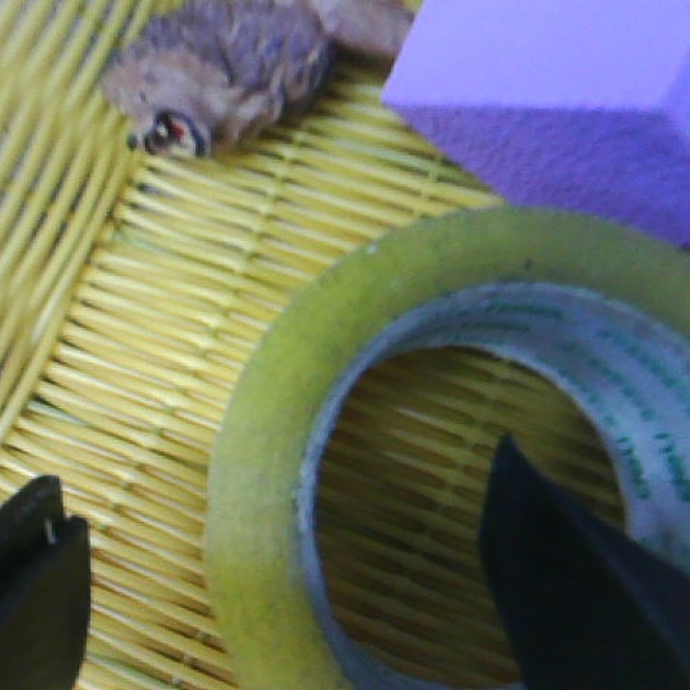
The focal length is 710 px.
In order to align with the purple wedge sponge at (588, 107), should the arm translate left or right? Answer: right
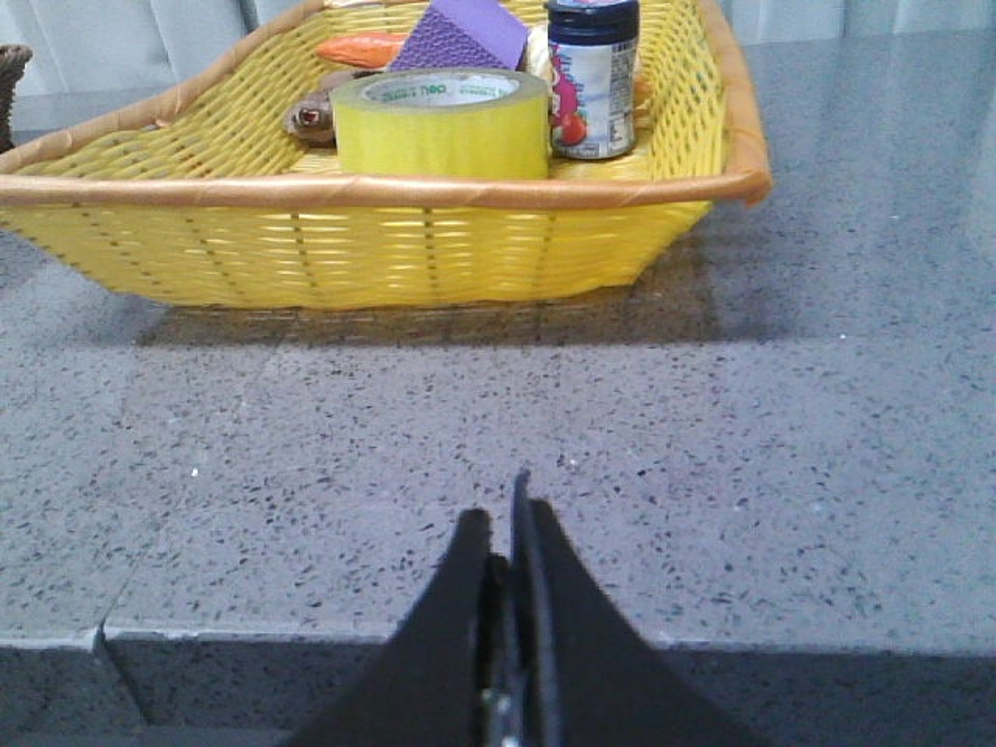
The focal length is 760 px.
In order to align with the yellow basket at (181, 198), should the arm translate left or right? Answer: left
